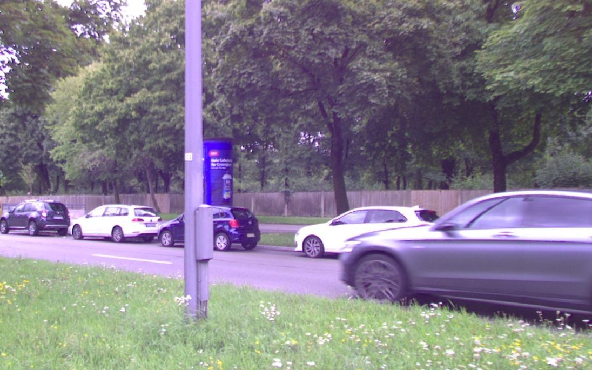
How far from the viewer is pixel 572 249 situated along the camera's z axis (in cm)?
641

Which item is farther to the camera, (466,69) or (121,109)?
(121,109)

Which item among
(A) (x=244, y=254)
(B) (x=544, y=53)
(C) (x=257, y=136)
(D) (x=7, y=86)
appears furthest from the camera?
(C) (x=257, y=136)

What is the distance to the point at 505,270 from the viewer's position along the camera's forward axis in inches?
266

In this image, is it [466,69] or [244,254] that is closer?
[244,254]

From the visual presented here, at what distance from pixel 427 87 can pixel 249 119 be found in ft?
19.9

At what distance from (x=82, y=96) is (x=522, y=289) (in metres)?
27.0

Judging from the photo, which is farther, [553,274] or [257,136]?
[257,136]

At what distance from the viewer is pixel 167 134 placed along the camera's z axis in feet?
84.6

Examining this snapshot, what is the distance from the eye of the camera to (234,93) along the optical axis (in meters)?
17.1

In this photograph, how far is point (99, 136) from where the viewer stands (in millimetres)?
27303

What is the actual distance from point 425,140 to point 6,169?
190 ft

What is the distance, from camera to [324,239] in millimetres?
15280

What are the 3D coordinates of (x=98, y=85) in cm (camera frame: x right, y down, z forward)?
(-1062, -524, 2791)

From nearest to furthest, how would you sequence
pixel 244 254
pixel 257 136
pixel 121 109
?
1. pixel 244 254
2. pixel 121 109
3. pixel 257 136

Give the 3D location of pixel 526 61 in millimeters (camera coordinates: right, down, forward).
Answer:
(5728, -3037, 14674)

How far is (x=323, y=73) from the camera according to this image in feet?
51.0

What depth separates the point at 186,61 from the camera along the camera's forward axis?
4.78 meters

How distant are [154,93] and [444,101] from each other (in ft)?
44.6

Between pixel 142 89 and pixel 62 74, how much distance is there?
64.3ft

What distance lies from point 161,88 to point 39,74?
18806 mm

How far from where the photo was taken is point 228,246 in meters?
16.9

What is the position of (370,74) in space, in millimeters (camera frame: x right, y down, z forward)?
(1899, -2798, 14583)
